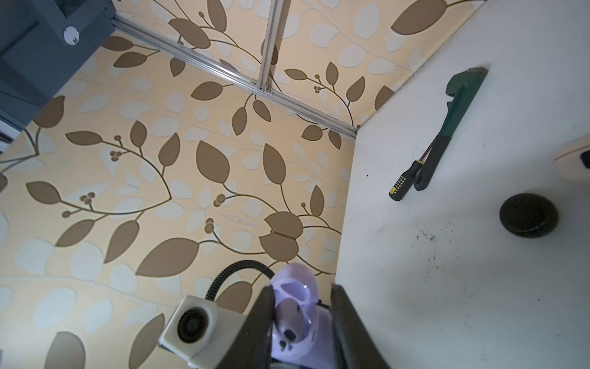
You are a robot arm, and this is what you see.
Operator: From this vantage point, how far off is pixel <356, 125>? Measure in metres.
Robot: It's about 0.872 metres away.
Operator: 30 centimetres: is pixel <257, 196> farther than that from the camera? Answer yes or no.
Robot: Yes
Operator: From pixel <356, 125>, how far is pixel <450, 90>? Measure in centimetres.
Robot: They're about 47.7 centimetres apart.
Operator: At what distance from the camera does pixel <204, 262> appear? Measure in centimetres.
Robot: I'd say 59.9 centimetres.
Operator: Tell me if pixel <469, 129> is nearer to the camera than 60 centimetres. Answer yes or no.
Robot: Yes
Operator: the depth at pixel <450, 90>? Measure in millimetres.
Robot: It's 401 millimetres away.
